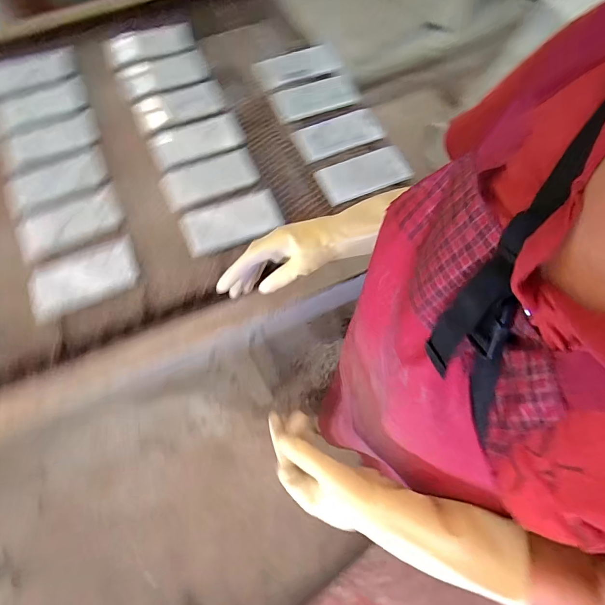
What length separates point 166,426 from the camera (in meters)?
1.271

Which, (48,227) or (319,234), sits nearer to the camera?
(319,234)

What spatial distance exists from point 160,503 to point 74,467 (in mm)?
294

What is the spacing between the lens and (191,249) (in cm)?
66.2

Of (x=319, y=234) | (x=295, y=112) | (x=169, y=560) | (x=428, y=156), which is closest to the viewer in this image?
(x=319, y=234)

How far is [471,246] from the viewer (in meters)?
0.280

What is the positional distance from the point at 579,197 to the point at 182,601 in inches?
54.03

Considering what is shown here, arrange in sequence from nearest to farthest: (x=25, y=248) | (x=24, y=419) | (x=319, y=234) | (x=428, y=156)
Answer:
(x=319, y=234) → (x=24, y=419) → (x=25, y=248) → (x=428, y=156)

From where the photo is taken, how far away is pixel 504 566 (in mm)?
326

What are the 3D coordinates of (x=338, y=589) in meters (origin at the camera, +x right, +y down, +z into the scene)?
(0.090, 0.711, 0.946)

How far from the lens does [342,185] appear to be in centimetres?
75.1

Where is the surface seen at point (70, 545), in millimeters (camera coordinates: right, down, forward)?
(-740, 776, 1216)

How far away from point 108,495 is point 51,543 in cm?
21.2

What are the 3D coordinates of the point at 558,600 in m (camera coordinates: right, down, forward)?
(0.210, 0.245, 0.313)

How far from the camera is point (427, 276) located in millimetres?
312

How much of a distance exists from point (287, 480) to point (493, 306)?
27.6 centimetres

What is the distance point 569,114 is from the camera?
23.2cm

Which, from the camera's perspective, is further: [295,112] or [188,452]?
[188,452]

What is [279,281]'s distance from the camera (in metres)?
0.492

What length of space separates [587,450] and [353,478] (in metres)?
0.224

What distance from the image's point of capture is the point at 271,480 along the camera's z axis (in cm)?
129.9

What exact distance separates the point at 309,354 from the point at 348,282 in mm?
781
